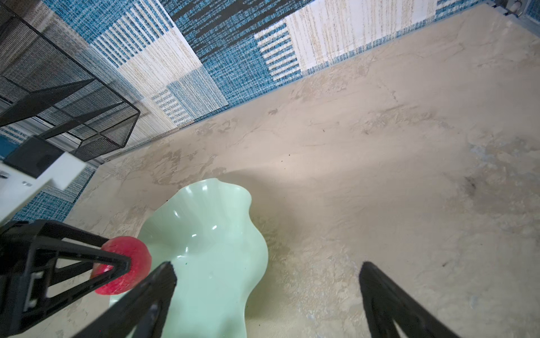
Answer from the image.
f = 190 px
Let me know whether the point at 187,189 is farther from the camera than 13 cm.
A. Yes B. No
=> A
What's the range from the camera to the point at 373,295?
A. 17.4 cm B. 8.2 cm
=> B
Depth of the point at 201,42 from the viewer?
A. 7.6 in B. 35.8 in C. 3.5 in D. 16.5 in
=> D
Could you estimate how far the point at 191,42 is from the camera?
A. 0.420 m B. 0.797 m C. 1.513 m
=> A
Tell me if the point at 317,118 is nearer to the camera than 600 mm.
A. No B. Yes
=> B
